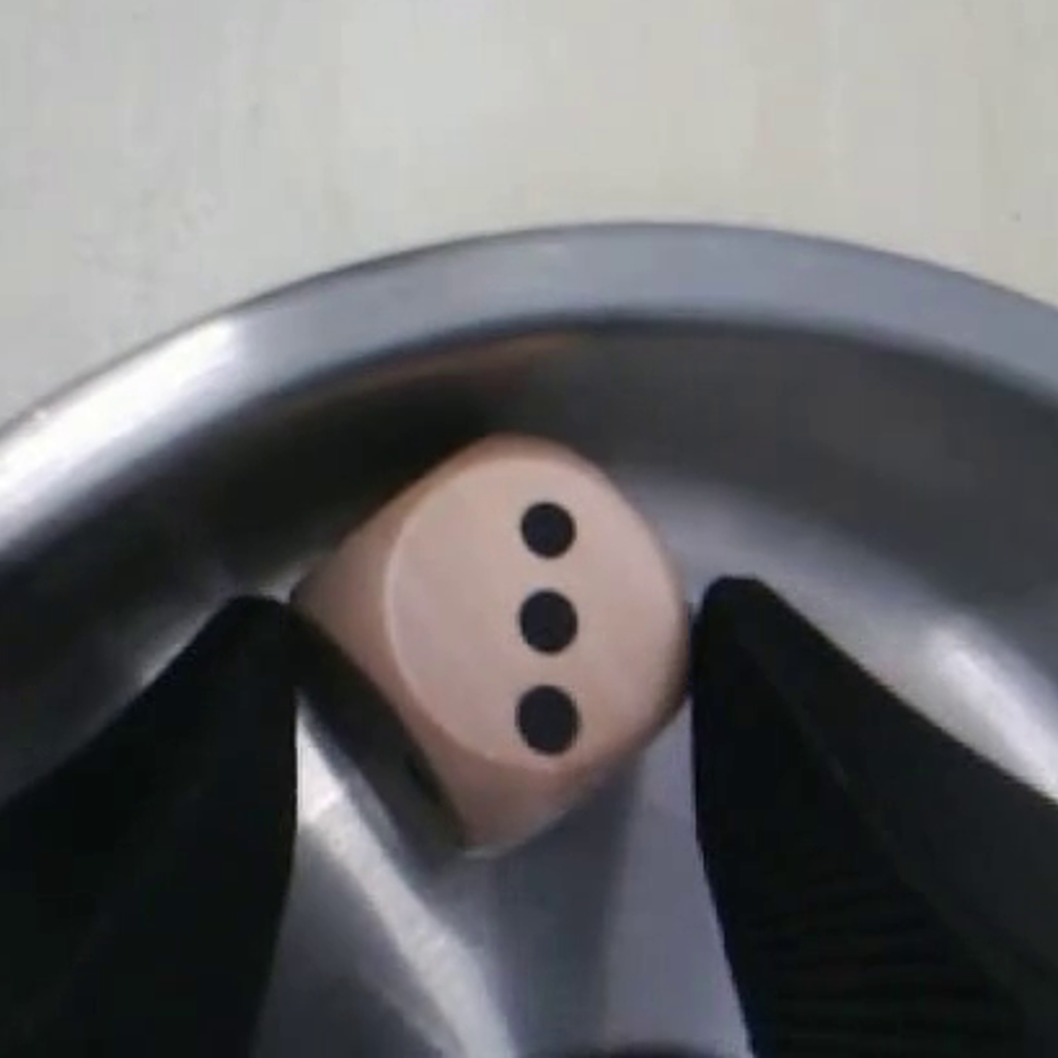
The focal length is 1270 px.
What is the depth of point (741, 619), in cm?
10.6
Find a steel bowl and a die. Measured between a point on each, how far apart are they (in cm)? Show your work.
Steel bowl: at (1023, 521), depth ≈ 12.9 cm
Die: at (505, 604), depth ≈ 11.1 cm
Offset in the image plane ≈ 5.3 cm
Depth offset = 12.9 − 11.1 = 1.8 cm
Total distance = √(offset in the image plane² + depth offset²) = √(5.3² + 1.8²) = 5.6 cm
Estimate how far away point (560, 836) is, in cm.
13.7
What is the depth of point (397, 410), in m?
0.110
